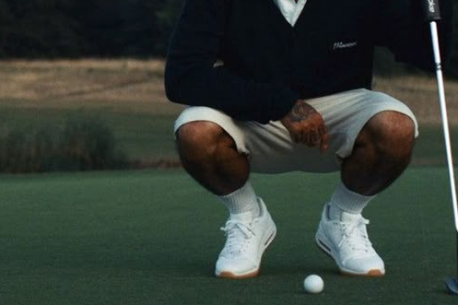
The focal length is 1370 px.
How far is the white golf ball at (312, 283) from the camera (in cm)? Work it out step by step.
Edges: (302, 283), (324, 283)
Physical size ≈ 7.4 cm
Size in the image = 324 − 302 = 22 px
Distance = focal length × physical size / size in the image = 1370 × 7.4 / 22 = 460.8 cm
